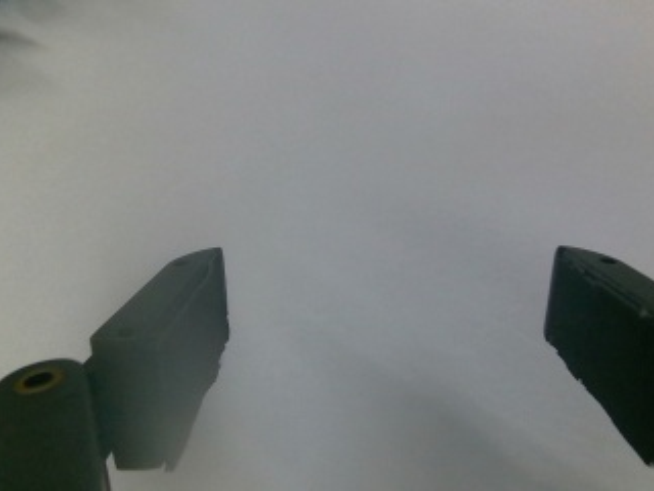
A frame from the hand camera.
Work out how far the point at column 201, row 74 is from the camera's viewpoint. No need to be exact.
Approx. 26 cm.

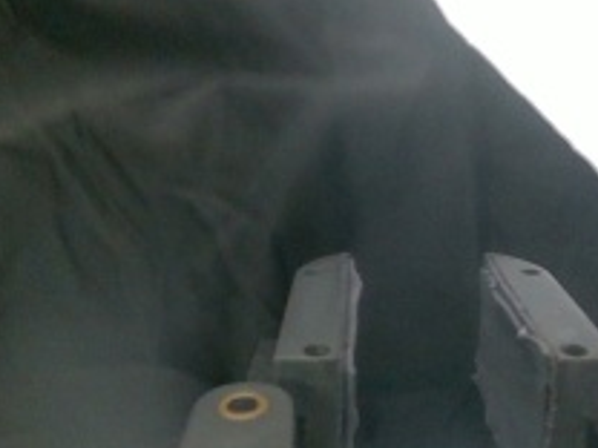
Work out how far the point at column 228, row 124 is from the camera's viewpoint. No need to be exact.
Approx. 17 cm.

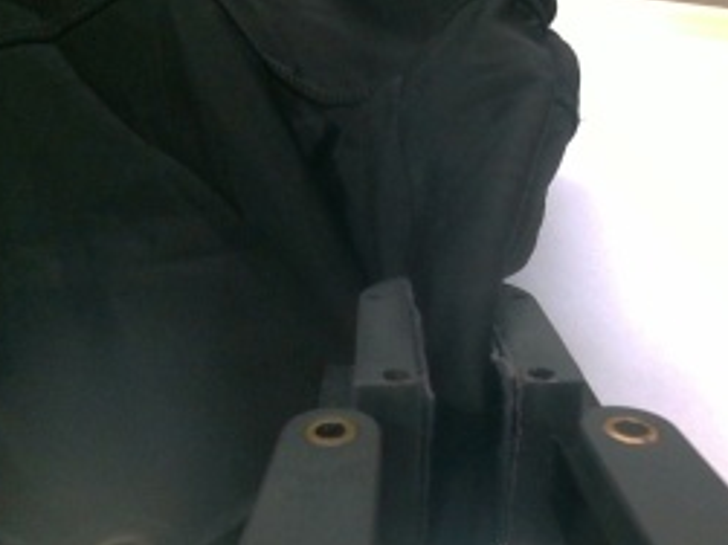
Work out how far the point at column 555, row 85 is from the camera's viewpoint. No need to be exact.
Approx. 11 cm.

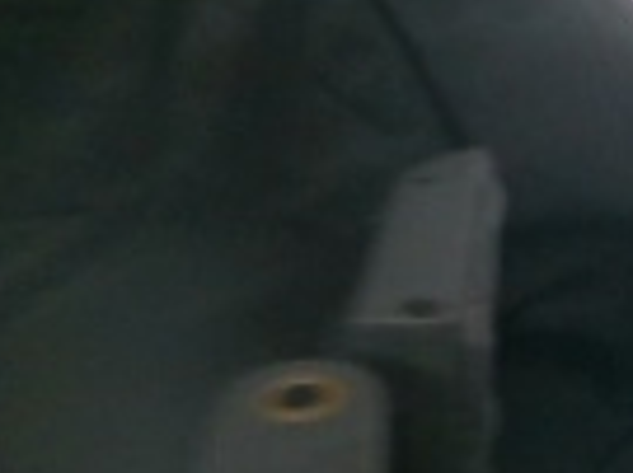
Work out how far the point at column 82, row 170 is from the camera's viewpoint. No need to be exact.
Approx. 18 cm.

